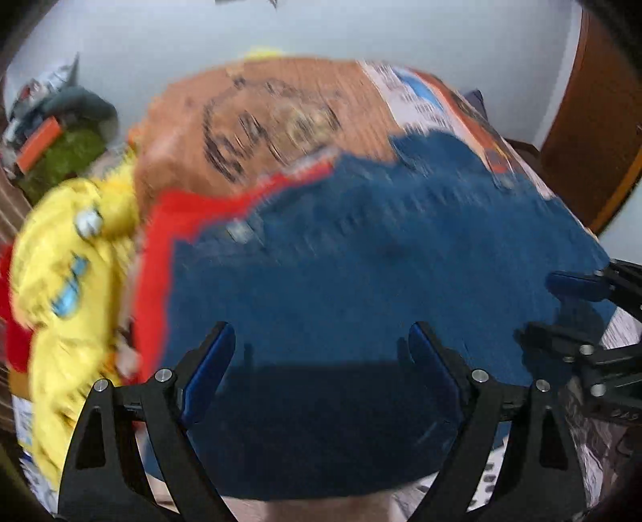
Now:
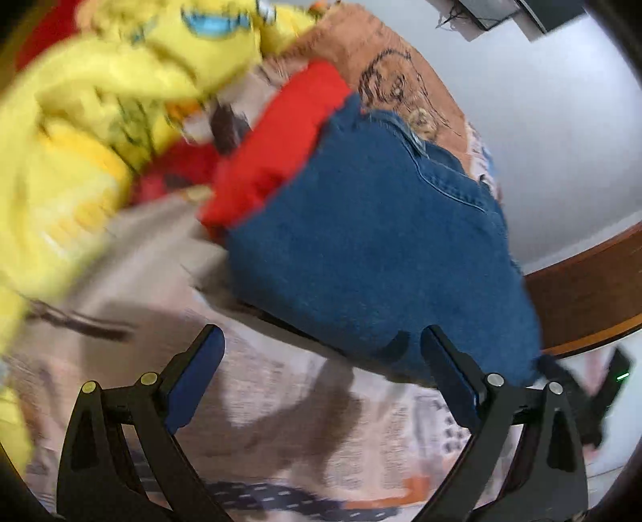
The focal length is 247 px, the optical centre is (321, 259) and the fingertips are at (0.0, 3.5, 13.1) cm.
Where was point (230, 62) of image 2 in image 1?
[99, 308]
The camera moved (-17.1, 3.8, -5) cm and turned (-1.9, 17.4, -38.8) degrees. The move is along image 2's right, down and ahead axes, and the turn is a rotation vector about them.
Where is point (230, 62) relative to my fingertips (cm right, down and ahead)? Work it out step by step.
In image 1: (99, 308)
Lens distortion: too large to triangulate
Estimated depth ≈ 14.2 cm
Right of the camera ≈ -7.4 cm
Down from the camera ≈ -15.9 cm
Offset = (right, down, depth) - fingertips = (-7.4, -15.9, 14.2) - (0.0, 3.5, 13.1) = (-7.4, -19.4, 1.1) cm
Is that point where the fingertips would close? no
